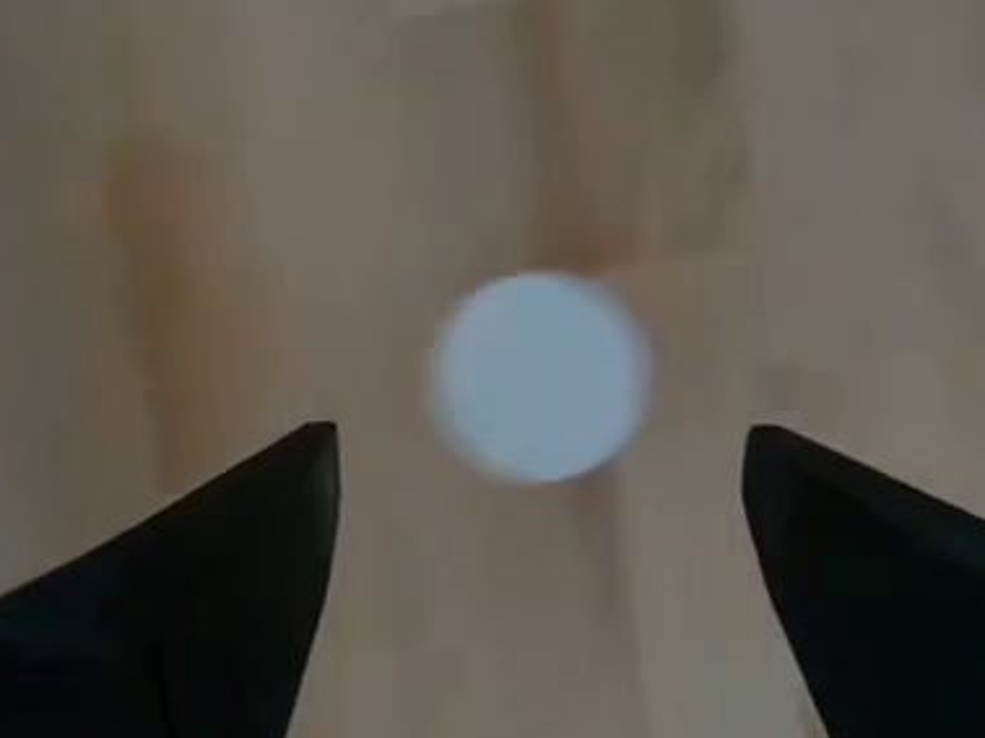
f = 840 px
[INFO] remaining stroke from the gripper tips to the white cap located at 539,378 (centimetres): 6.8
